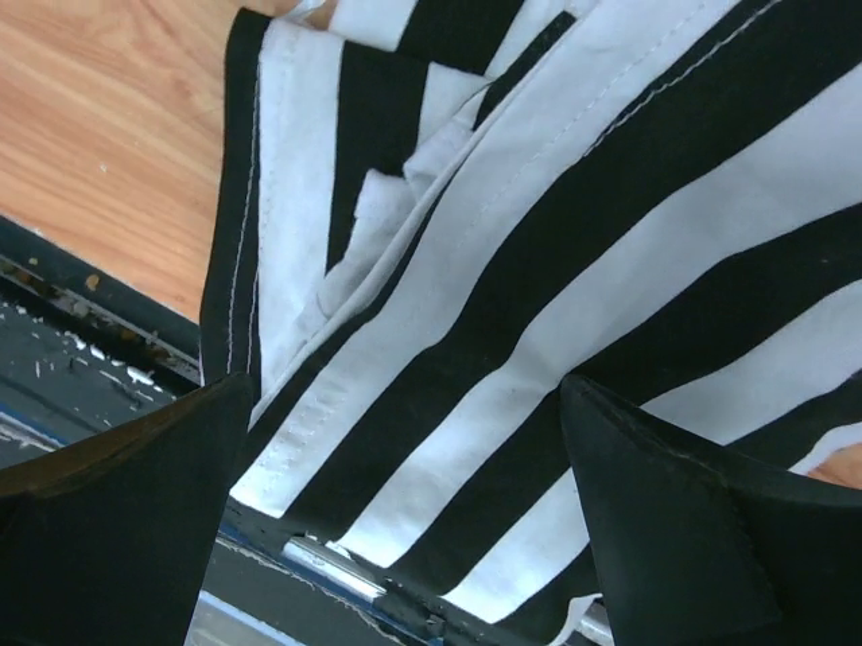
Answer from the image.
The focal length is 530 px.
Input: Where's the striped cloth seen at (539, 269) relative to the claw, left or right?
Output: Right
